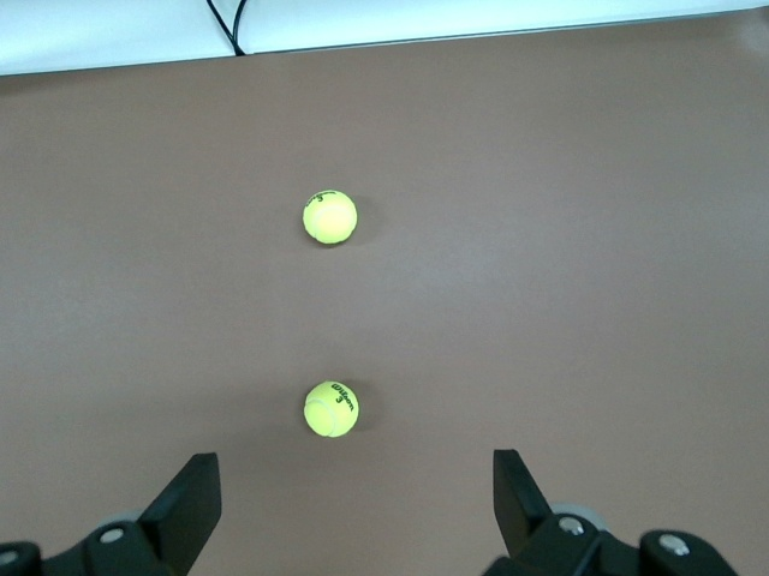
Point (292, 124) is 0.0 cm above the table.
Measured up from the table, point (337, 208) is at 5.9 cm.
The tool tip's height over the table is 46.1 cm.
